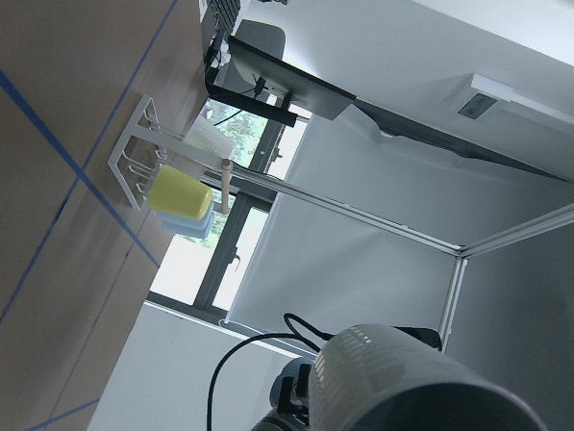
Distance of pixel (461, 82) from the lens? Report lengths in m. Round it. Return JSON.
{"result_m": 2.6}
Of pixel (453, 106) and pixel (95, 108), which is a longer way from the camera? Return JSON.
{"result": "pixel (453, 106)"}
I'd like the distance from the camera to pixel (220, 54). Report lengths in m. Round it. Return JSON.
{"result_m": 1.5}
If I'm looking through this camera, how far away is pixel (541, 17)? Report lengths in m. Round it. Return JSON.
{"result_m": 2.2}
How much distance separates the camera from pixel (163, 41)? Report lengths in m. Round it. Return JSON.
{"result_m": 0.7}
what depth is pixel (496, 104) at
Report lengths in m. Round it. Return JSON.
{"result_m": 2.6}
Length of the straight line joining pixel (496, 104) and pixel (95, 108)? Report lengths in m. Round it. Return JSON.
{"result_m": 2.5}
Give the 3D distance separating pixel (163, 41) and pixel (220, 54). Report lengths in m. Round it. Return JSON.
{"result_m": 0.8}
